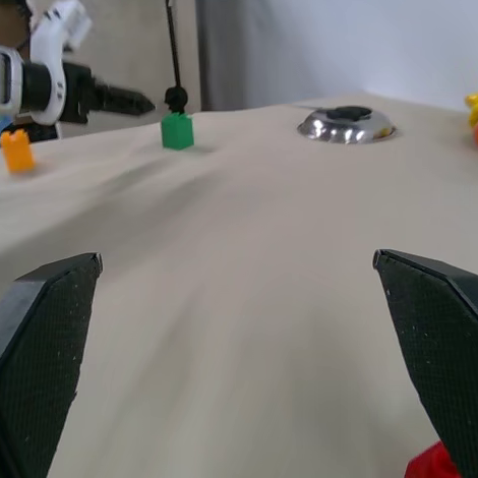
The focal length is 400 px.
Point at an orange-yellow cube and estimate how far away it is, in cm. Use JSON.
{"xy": [17, 151], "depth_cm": 48.6}
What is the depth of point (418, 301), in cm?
8.4
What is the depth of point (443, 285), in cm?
7.5
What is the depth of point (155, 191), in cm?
42.5
